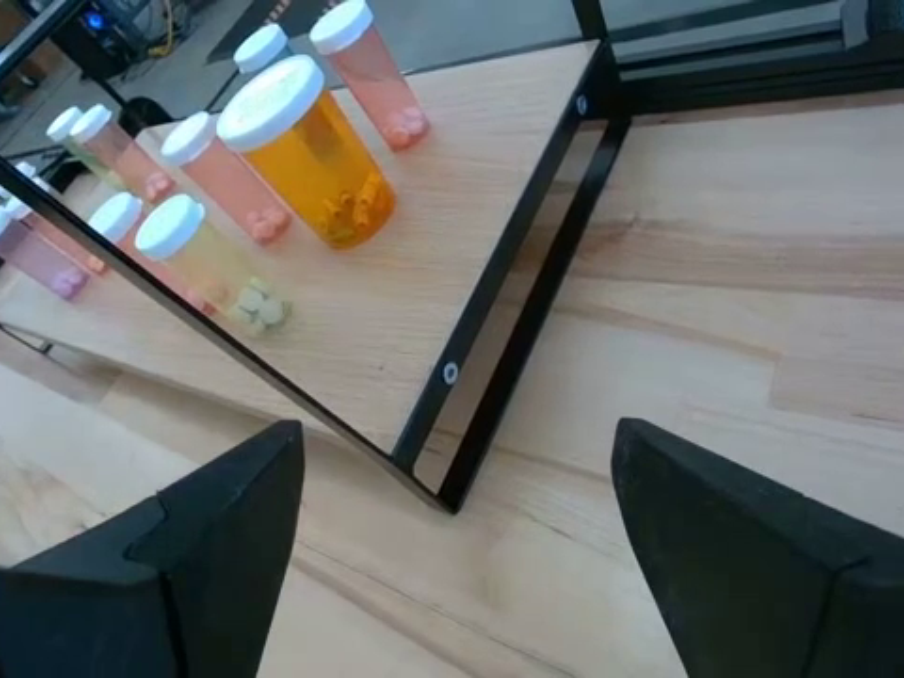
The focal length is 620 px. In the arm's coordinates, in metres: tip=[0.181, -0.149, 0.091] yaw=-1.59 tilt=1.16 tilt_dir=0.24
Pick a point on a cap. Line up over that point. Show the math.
Cap: pixel (274, 100)
Going straight down, the gripper lands at: (618, 615)
Error right in the image ≈ -0.043 m
Error up in the image ≈ 0.129 m
Image right, in the arm's axes = (cos(yaw), sin(yaw)) = (cos(-1.59), sin(-1.59)) = (-0.019, -1.000)
Image up, in the arm's axes = (-sin(yaw), cos(yaw)) = (1.000, -0.019)
Move = error right × image right + error up × image up = -0.043 × (-0.019, -1.000) + 0.129 × (1.000, -0.019) = (0.130, 0.041) m
Goal = tip + move = (0.181, -0.149) + (0.130, 0.041) = (0.311, -0.108) m
Distance to move = √(0.130² + 0.041²) = 0.136 m
Lined up before the move (within 0.02 m)? 0.136 ≥ 0.02, so no
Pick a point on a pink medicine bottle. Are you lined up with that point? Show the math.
Pink medicine bottle: pixel (198, 153)
Going straight down, the gripper lands at: (618, 615)
Error right in the image ≈ -0.091 m
Error up in the image ≈ 0.150 m
Image right, in the arm's axes = (cos(yaw), sin(yaw)) = (cos(-1.59), sin(-1.59)) = (-0.019, -1.000)
Image up, in the arm's axes = (-sin(yaw), cos(yaw)) = (1.000, -0.019)
Move = error right × image right + error up × image up = -0.091 × (-0.019, -1.000) + 0.150 × (1.000, -0.019) = (0.152, 0.088) m
Goal = tip + move = (0.181, -0.149) + (0.152, 0.088) = (0.333, -0.061) m
Distance to move = √(0.152² + 0.088²) = 0.176 m
Lined up (within 0.02 m)? 0.176 ≥ 0.02, so no
